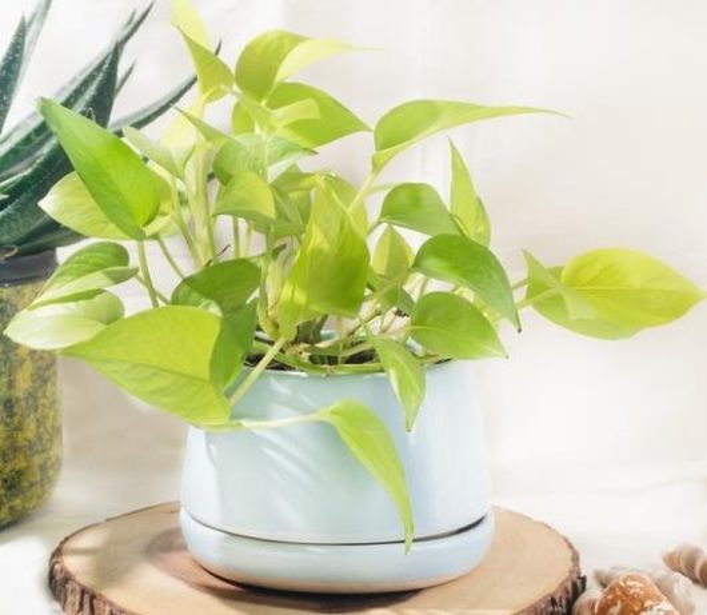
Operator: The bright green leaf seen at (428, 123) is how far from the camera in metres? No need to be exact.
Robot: 1.08
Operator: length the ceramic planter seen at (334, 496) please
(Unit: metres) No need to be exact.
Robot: 0.15
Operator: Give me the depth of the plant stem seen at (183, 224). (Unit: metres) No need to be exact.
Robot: 1.07
